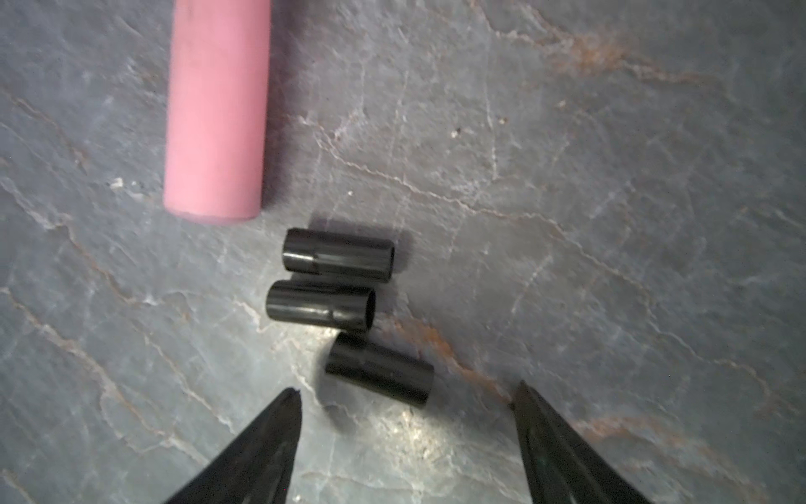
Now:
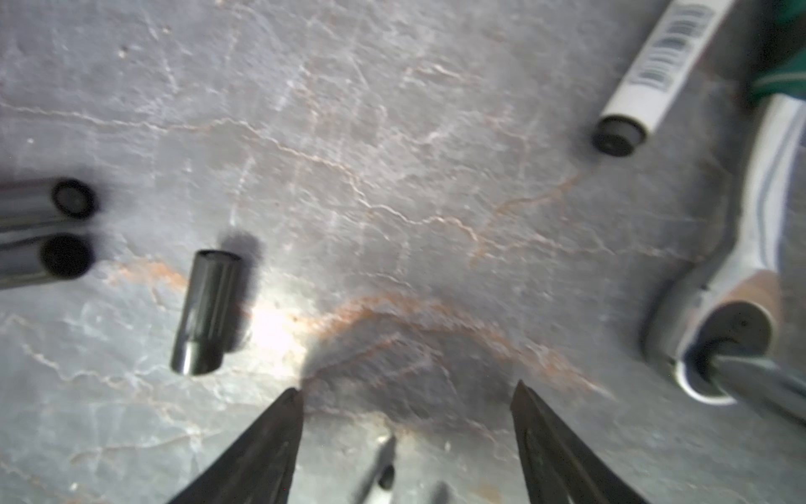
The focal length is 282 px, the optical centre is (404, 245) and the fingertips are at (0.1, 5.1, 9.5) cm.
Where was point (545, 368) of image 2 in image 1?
out of view
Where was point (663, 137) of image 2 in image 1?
out of view
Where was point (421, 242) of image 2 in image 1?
[705, 381]
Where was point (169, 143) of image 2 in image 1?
[474, 223]
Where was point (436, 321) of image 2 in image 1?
[696, 462]
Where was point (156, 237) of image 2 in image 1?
[437, 305]
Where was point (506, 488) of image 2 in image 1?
out of view
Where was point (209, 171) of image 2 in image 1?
[505, 258]
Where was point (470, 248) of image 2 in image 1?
[758, 401]
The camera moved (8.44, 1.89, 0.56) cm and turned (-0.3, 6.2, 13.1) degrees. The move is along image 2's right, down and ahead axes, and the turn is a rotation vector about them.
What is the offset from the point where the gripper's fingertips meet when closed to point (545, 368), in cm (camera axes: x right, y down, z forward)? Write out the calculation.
Same point in image 1: out of view, so can't triangulate
Estimated depth ≈ 9.7 cm
Right of the camera ≈ 4.8 cm
Down from the camera ≈ 3.9 cm
Offset = (right, down, depth) - fingertips = (4.8, 3.9, 9.7) - (0.1, 5.1, 9.5) = (4.7, -1.2, 0.2) cm
Between the fingers? maybe
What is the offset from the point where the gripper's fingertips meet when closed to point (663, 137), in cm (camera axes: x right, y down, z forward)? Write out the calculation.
Same point in image 1: out of view, so can't triangulate
Estimated depth ≈ 9.0 cm
Right of the camera ≈ 8.3 cm
Down from the camera ≈ -3.2 cm
Offset = (right, down, depth) - fingertips = (8.3, -3.2, 9.0) - (0.1, 5.1, 9.5) = (8.2, -8.3, -0.5) cm
Between the fingers? no
